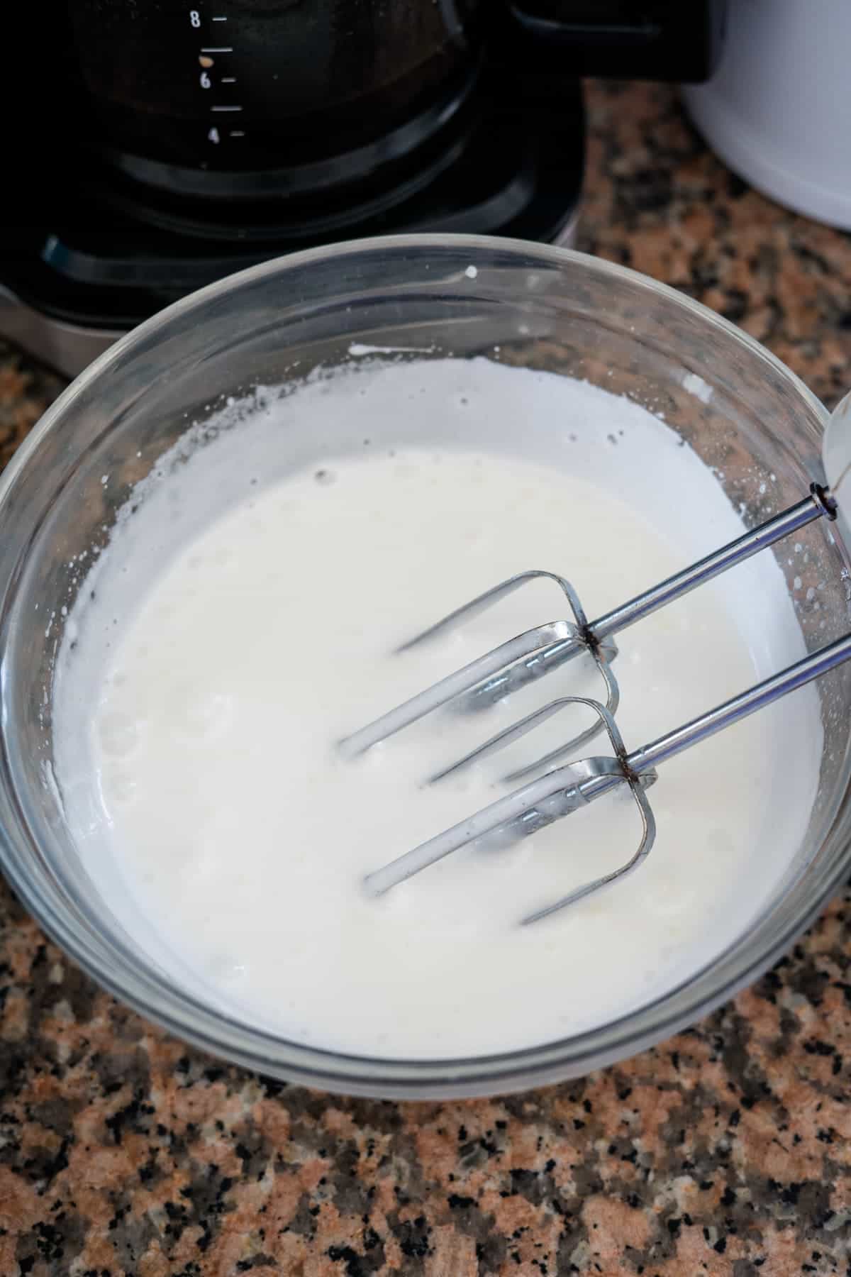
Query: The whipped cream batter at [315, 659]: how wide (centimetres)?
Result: Somewhere near 20.5 centimetres.
